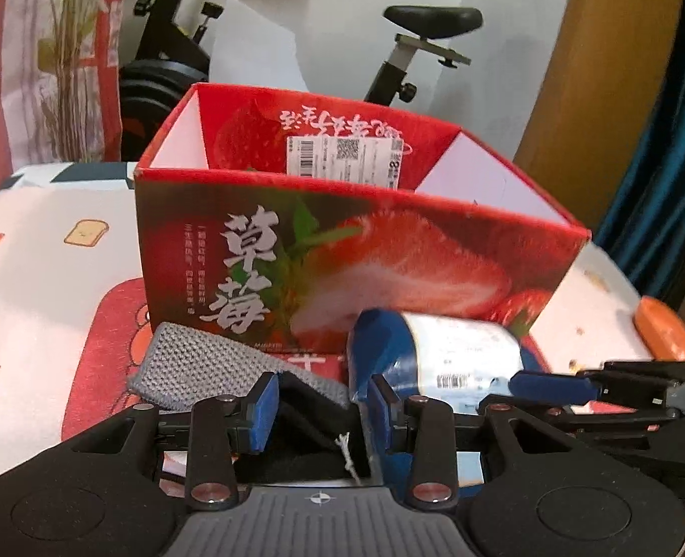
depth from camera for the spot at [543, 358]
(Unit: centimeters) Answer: 31.8 centimeters or so.
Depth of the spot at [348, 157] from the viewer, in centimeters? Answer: I'd say 40.1 centimeters.
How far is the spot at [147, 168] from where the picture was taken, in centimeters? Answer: The camera is 15.4 centimeters from the spot at [147, 168].
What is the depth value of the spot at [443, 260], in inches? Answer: Depth: 8.9 inches.
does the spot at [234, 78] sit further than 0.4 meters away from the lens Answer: Yes
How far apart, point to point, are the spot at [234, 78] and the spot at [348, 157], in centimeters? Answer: It's about 56.7 centimeters.
